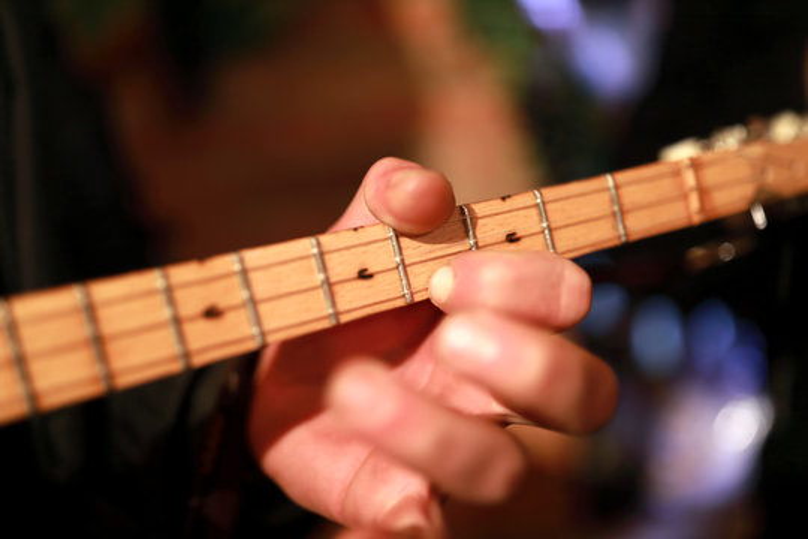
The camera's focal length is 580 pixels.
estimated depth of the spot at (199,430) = 0.212 m.
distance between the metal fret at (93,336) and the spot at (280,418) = 0.081 m.
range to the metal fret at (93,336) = 0.144 m.
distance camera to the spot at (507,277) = 0.154 m.
